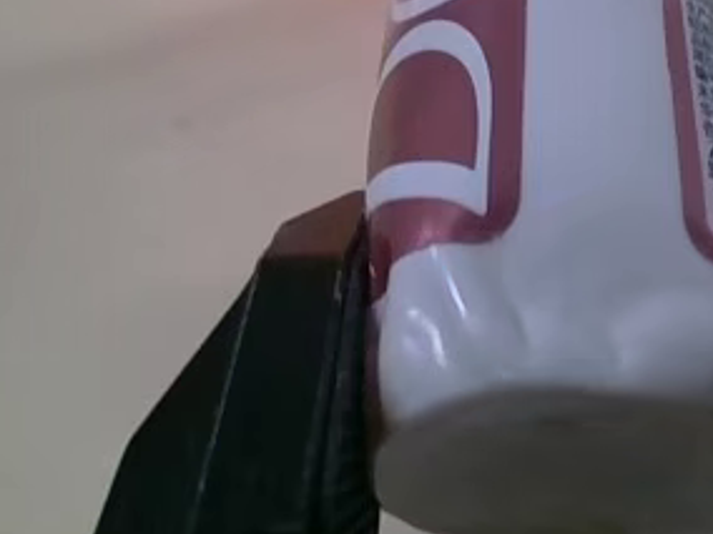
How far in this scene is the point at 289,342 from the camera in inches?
2.69

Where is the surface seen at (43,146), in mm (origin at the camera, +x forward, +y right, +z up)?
(172, -52, 21)

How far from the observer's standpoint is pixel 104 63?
18.1 cm

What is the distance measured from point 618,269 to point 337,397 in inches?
0.79

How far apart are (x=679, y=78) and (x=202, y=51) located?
119mm

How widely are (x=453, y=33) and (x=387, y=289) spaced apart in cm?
2.4

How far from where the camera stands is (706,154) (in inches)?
2.82

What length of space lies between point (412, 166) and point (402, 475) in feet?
0.07

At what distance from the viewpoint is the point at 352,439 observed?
0.07m

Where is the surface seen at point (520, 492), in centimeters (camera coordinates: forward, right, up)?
(7.3, 1.2, -1.6)

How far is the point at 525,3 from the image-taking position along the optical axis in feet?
0.26

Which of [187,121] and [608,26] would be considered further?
[187,121]

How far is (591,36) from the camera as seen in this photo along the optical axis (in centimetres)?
7.6

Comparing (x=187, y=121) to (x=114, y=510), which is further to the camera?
(x=187, y=121)

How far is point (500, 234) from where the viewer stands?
6.8cm

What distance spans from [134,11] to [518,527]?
0.14 metres

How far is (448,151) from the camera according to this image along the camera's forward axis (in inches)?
2.89

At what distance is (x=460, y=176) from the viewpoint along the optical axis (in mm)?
71

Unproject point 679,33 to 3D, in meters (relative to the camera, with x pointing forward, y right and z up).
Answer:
(0.079, 0.027, 0.019)

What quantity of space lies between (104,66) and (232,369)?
12.6 cm
